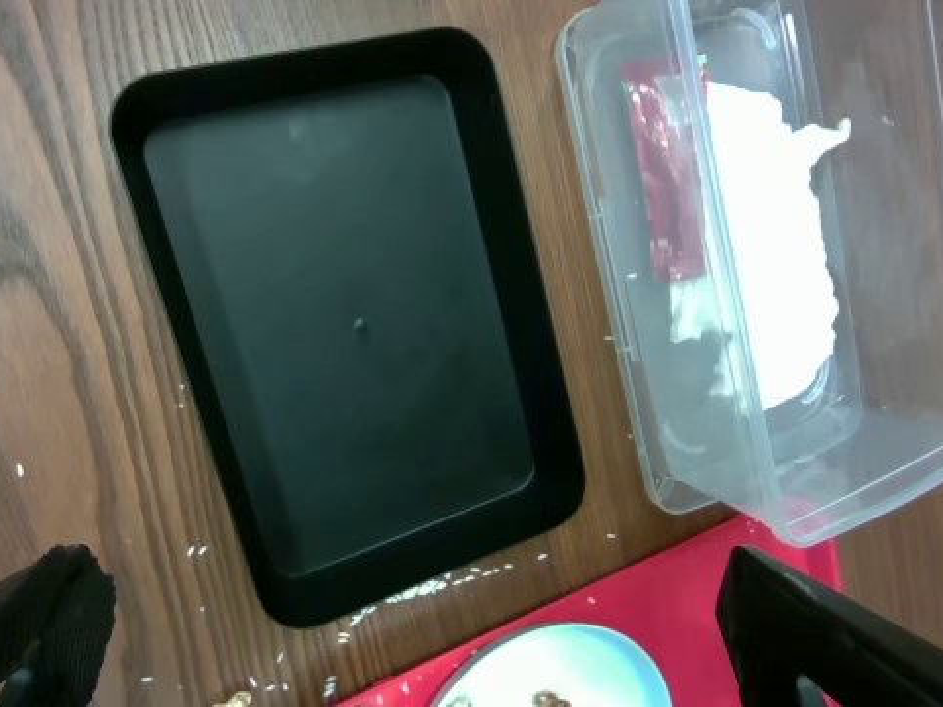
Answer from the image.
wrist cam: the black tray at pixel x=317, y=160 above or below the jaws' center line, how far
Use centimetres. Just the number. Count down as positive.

-1.6

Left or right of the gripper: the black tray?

left

